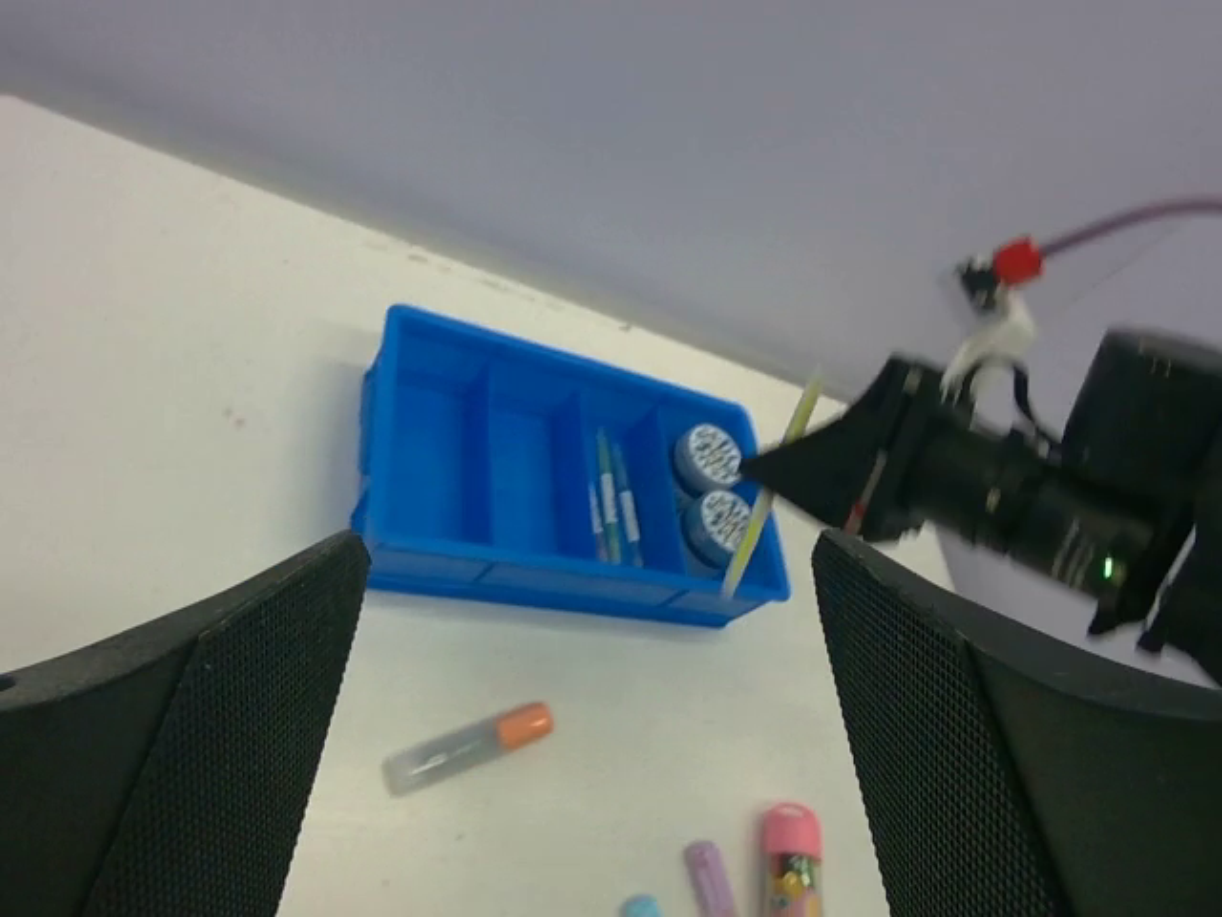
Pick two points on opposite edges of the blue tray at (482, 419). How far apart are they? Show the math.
Actual span ≈ 20.4 cm
Edges: (562, 607), (590, 361)
Span in pixels = √((590 − 562)² + (607 − 361)²) = 248 px
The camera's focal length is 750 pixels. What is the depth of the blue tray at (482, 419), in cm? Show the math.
Distance = focal length × actual span / span in pixels = 750 × 20.4 / 248 = 61.7 cm
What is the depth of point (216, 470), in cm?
50.4
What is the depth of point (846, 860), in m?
0.615
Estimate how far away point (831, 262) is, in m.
0.811
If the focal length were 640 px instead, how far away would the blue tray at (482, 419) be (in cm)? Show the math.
Distance = focal length × actual span / span in pixels = 640 × 20.4 / 248 = 52.6 cm
